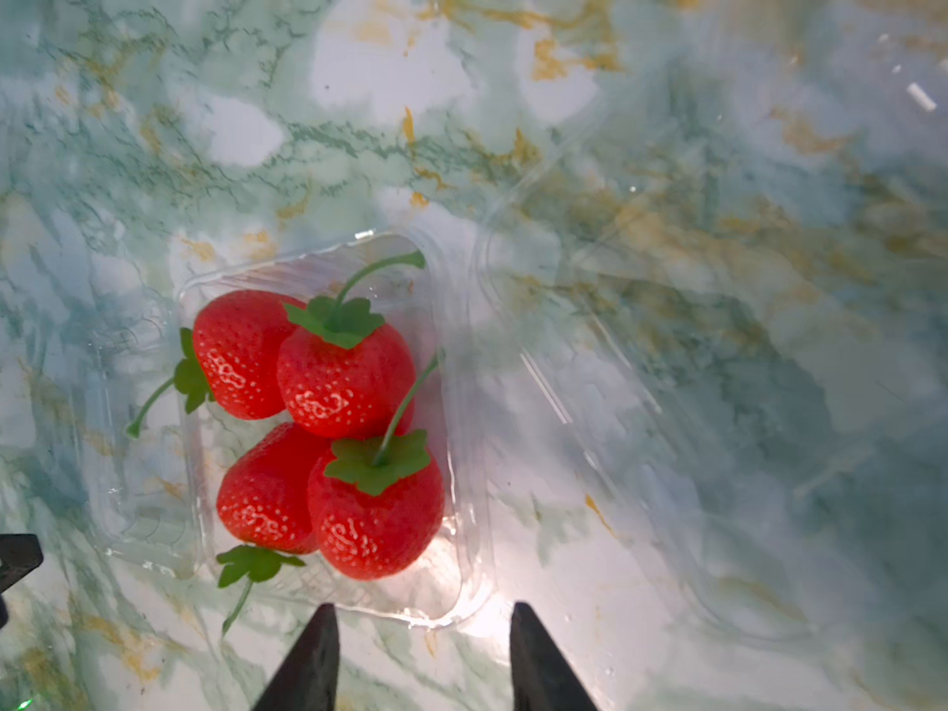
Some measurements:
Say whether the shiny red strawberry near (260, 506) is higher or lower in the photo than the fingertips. higher
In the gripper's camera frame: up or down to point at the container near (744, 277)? up
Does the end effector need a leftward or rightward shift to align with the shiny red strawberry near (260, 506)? left
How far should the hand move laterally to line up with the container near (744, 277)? right by 7.9 centimeters
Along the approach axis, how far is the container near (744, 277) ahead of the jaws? 4.3 centimeters
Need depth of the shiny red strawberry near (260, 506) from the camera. 12.8 centimeters
